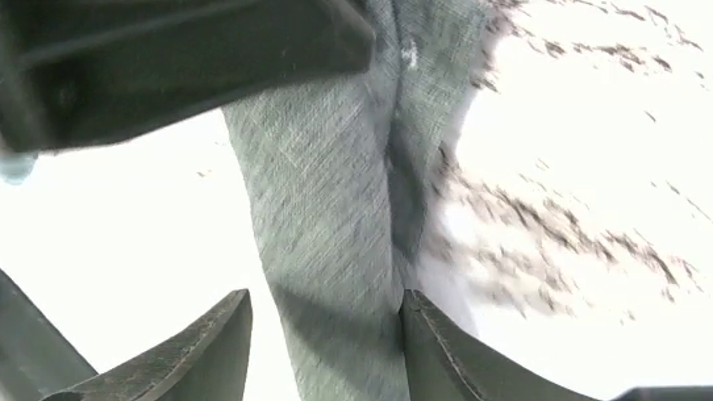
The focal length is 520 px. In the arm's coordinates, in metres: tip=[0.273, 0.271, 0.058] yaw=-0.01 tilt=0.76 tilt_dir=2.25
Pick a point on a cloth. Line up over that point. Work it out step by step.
Cloth: at (336, 153)
Where the gripper would land: (337, 294)
Error right in the picture ≈ -0.002 m
Error up in the picture ≈ 0.042 m
Picture right, in the arm's axes = (cos(yaw), sin(yaw)) = (cos(-0.01), sin(-0.01)) = (1.000, -0.010)
Picture up, in the arm's axes = (-sin(yaw), cos(yaw)) = (0.010, 1.000)
Move = error right × picture right + error up × picture up = -0.002 × (1.000, -0.010) + 0.042 × (0.010, 1.000) = (-0.002, 0.042) m
Target = tip + move = (0.273, 0.271) + (-0.002, 0.042) = (0.271, 0.313) m
Length of the move = √((-0.002)² + 0.042²) = 0.042 m
Already lined up (within 0.02 m)? 0.042 ≥ 0.02, so no
